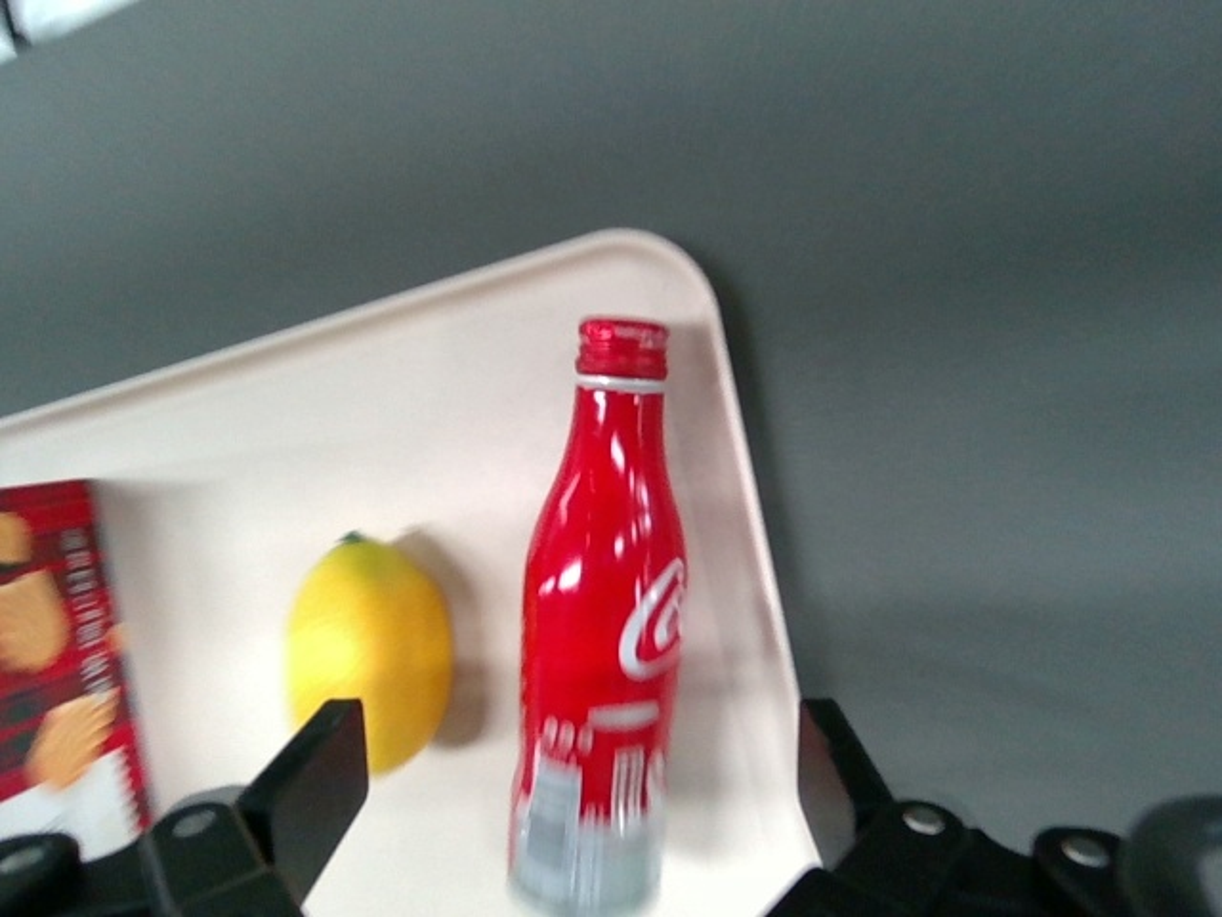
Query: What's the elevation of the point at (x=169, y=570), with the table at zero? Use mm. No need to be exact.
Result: ~0 mm
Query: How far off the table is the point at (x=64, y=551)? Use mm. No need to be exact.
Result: ~23 mm
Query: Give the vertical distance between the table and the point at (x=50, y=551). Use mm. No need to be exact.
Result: ~28 mm
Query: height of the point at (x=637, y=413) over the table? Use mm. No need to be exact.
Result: ~39 mm
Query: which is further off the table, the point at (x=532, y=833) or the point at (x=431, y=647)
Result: the point at (x=532, y=833)
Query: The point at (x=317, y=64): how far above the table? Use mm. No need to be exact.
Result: ~0 mm
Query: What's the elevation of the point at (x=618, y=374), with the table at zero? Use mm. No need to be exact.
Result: ~42 mm
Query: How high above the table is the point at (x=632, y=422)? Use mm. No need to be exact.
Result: ~41 mm
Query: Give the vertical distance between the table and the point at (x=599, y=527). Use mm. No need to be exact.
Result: ~49 mm
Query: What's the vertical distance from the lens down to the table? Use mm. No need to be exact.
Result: ~261 mm
